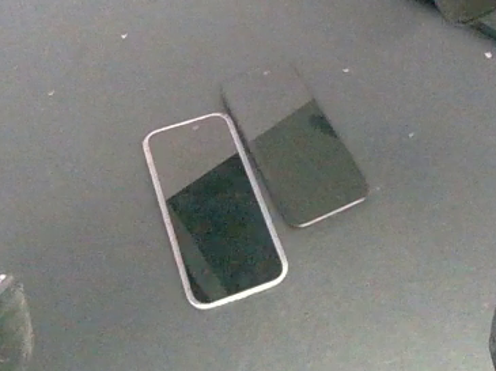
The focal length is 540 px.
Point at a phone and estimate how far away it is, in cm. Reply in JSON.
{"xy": [226, 248], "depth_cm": 38.3}
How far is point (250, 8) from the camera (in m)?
0.516
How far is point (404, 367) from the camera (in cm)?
34.8
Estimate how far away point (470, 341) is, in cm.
35.7
